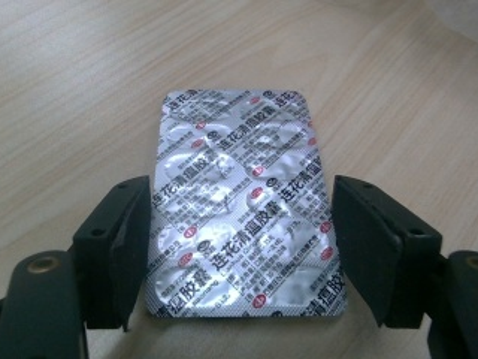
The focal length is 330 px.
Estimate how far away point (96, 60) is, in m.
0.152
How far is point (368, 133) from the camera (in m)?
0.131
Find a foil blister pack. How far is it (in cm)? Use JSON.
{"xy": [244, 262], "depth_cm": 8.5}
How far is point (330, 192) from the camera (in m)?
0.112
